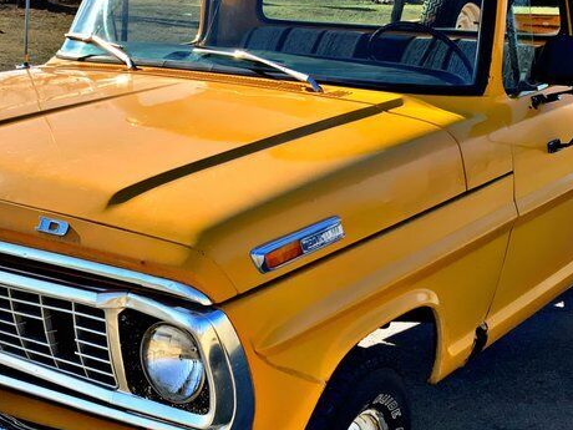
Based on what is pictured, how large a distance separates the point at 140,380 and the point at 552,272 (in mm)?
2340

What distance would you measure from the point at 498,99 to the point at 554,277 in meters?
0.97

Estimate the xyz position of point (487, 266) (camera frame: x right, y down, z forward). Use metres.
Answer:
(0.72, 0.18, 3.83)

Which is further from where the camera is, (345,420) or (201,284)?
(345,420)

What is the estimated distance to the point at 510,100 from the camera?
402 centimetres

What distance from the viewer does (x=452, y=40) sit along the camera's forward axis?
4054 millimetres

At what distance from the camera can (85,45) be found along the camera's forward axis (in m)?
4.50

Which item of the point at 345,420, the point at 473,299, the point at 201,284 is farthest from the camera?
the point at 473,299

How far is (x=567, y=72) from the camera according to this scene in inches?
157

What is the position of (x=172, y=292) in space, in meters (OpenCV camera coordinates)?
(-0.27, 0.19, 2.55)

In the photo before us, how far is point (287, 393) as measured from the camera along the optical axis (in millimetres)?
2788

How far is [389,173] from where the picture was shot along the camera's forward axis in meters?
3.26

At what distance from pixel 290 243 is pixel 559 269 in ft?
7.03

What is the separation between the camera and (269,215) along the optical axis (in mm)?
2789

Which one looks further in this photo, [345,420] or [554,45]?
[554,45]

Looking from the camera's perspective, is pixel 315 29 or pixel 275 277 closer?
pixel 275 277

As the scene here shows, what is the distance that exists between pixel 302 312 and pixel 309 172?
0.45 meters

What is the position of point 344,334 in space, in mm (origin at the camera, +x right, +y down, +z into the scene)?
(163, 337, 2987)

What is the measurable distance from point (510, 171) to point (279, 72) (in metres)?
0.93

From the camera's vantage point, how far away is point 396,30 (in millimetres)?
4182

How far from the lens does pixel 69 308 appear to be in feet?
8.97

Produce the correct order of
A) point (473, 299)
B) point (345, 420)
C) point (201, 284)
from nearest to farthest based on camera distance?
point (201, 284)
point (345, 420)
point (473, 299)

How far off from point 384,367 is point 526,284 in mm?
1231
